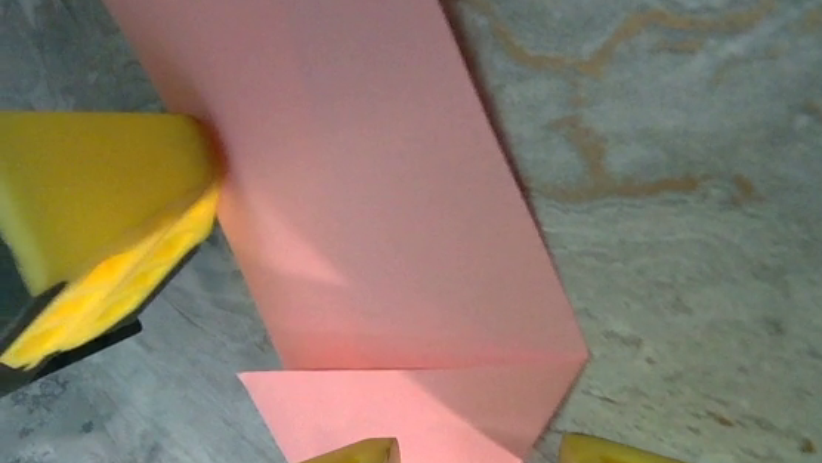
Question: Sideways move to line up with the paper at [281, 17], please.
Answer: 3.2 centimetres to the left

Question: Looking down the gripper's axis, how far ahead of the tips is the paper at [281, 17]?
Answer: 3.0 centimetres

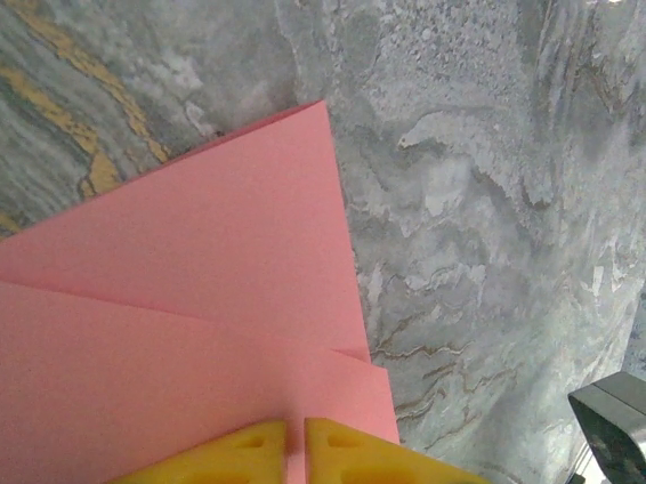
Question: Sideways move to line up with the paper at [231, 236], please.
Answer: 1.0 centimetres to the left

